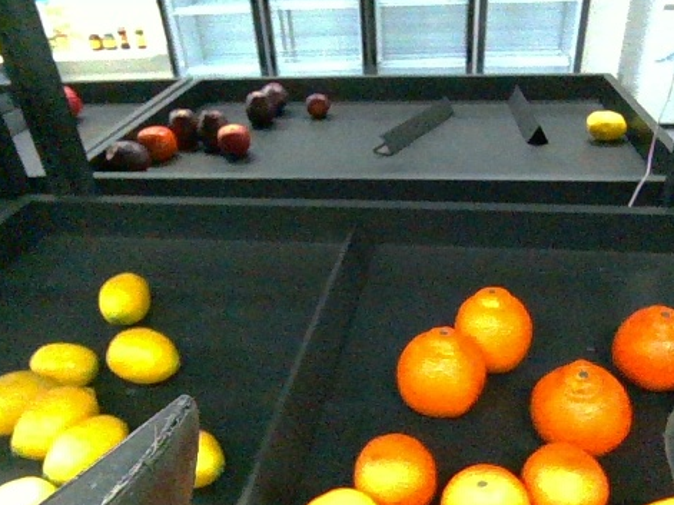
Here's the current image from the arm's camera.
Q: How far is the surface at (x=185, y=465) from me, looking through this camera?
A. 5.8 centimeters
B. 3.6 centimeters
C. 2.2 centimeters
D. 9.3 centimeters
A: D.
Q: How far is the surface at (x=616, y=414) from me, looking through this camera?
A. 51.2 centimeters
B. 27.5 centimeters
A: A.
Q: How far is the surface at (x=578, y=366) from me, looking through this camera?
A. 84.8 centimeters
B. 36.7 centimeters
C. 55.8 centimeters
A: C.
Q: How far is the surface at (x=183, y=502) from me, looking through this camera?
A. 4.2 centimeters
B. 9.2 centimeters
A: B.
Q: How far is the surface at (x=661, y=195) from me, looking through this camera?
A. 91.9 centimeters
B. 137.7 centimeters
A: A.
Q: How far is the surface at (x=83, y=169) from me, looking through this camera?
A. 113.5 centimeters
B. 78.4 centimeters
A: A.
